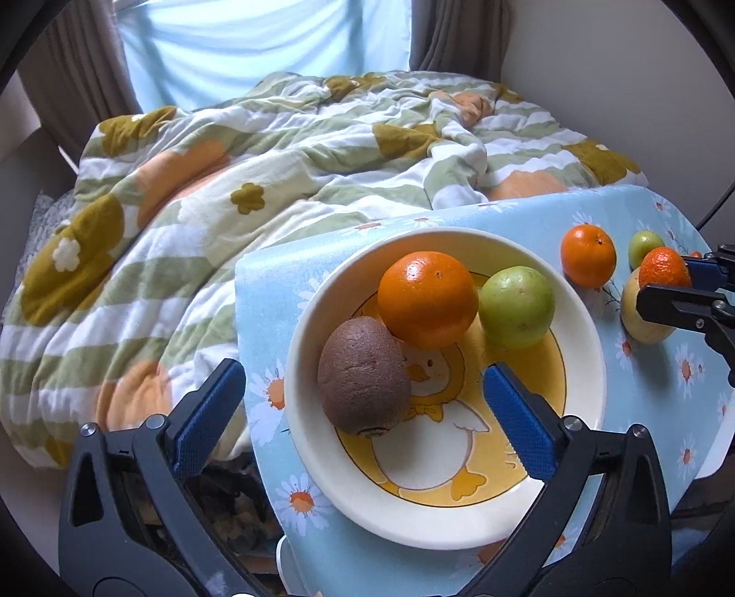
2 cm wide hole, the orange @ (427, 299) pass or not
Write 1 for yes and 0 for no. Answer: 0
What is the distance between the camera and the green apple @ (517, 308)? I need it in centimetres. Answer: 14.1 cm
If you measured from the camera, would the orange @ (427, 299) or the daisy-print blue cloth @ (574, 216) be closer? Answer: the orange
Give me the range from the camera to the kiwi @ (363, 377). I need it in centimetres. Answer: 13.0 cm
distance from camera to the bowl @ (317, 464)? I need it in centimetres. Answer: 11.4 cm
